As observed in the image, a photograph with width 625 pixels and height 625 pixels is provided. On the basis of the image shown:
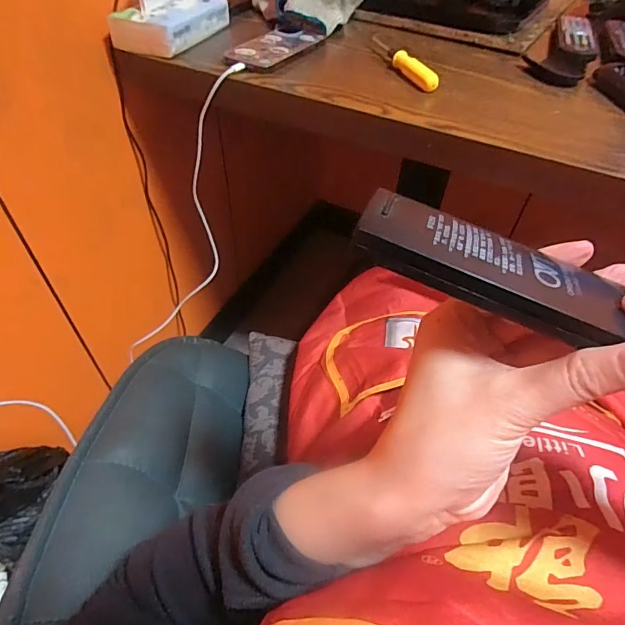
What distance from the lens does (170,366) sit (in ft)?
1.506

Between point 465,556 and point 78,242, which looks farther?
point 78,242

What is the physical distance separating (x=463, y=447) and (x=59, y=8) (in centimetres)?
60.7

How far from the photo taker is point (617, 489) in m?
0.260

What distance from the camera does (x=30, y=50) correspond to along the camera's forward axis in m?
0.477

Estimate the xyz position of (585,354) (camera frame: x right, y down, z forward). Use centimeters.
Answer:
(9.4, 1.4, 15.0)

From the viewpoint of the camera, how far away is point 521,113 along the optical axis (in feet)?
1.558

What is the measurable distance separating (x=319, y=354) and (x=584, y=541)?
0.314m

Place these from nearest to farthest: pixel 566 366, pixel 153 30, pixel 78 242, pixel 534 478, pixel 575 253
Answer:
pixel 566 366 < pixel 575 253 < pixel 534 478 < pixel 153 30 < pixel 78 242

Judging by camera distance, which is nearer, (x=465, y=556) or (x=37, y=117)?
(x=465, y=556)

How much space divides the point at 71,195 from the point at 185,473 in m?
0.428

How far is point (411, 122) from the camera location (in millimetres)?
466

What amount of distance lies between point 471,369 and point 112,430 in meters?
0.317

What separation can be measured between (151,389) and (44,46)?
0.403 metres

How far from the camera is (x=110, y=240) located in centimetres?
70.1

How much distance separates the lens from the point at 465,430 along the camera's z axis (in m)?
0.163

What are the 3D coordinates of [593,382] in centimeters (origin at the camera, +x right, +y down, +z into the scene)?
(9.5, 2.4, 14.8)

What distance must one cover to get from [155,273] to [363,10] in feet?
1.795

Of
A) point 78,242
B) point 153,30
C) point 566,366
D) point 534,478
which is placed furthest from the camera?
point 78,242

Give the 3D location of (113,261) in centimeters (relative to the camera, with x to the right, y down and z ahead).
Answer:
(-32.8, -8.3, 72.2)

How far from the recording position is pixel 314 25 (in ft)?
1.931

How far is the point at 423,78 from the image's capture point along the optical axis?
1.626 ft

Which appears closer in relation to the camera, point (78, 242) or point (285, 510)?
point (285, 510)
